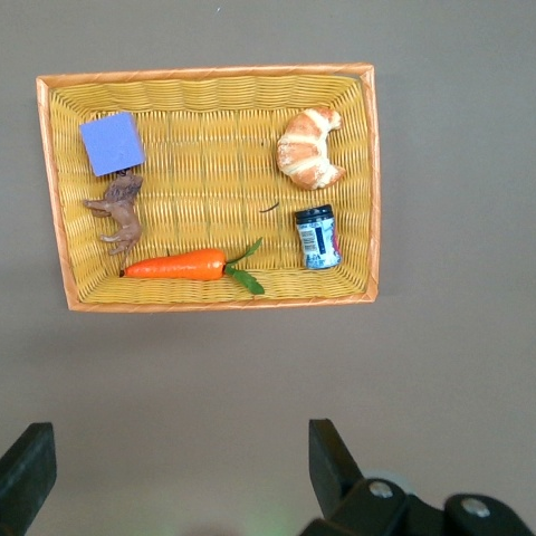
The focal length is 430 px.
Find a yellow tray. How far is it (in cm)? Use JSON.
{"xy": [59, 180], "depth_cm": 51.8}
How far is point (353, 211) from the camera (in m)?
0.56
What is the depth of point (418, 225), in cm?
58.3
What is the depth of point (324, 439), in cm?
13.2
